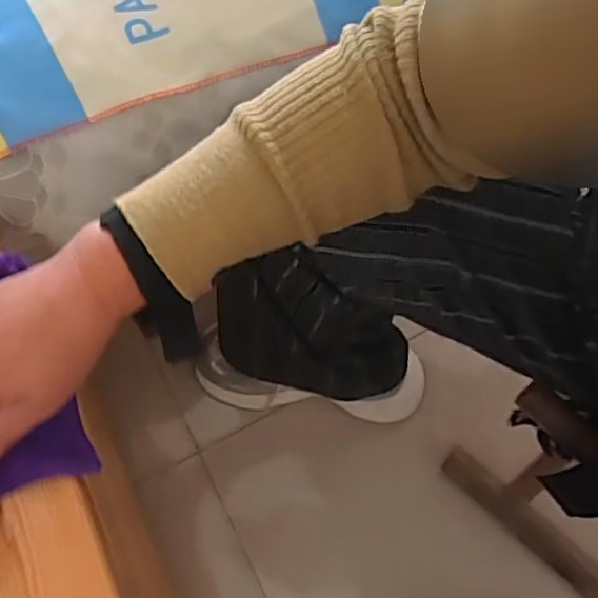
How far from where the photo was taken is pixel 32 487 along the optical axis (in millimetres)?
346

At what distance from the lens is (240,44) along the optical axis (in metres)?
0.464

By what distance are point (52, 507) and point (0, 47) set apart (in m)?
0.300

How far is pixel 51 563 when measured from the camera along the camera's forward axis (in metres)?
0.338

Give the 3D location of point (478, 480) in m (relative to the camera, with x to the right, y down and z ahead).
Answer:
(0.186, 0.188, 0.806)

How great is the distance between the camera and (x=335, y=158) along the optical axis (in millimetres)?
338

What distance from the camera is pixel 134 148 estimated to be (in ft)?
1.524

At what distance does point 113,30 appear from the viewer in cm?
42.5

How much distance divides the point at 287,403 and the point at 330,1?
48.5cm

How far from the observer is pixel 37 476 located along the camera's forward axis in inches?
13.46

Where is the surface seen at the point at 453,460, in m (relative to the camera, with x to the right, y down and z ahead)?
(0.163, 0.171, 0.816)

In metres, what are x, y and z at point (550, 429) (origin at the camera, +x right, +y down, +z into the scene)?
(0.194, 0.095, 0.592)

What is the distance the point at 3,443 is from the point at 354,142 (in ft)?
0.802

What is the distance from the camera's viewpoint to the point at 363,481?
84.6 cm

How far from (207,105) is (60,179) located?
0.130 meters

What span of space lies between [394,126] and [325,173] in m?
0.043

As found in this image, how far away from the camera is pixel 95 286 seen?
32.2 centimetres

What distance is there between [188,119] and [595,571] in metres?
0.619
